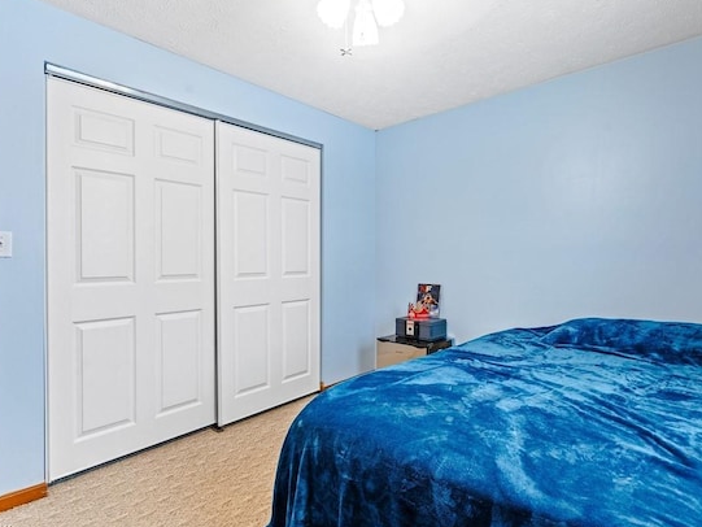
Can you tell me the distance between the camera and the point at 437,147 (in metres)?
3.40

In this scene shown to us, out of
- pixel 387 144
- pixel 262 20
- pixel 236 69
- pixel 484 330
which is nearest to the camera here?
pixel 262 20

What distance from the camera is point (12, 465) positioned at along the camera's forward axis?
1877 millimetres

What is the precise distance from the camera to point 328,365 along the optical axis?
11.4ft

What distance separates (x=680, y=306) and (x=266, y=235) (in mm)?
2566

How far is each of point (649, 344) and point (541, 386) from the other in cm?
98

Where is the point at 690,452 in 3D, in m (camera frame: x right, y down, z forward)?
(0.84, 0.47, 1.02)

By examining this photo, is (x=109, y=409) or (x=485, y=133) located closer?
(x=109, y=409)

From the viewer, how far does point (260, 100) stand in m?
2.91

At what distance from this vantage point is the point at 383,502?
3.50 ft

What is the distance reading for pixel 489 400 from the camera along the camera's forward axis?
1366 millimetres

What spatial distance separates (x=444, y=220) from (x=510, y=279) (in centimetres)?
72

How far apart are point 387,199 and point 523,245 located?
51.4 inches

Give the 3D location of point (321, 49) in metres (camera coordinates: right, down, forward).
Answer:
(-0.17, -1.21, 2.39)

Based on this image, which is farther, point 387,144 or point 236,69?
point 387,144

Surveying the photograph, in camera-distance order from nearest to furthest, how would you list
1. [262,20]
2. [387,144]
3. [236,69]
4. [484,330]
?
[262,20] → [236,69] → [484,330] → [387,144]

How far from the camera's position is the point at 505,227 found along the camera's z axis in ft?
9.88

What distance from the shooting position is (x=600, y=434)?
1122 mm

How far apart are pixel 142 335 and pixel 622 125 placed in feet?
10.1

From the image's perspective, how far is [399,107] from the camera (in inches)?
128

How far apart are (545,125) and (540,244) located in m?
0.80

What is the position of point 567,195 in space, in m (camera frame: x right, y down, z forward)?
(1.42, -0.44, 2.72)

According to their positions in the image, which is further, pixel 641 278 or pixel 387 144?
pixel 387 144
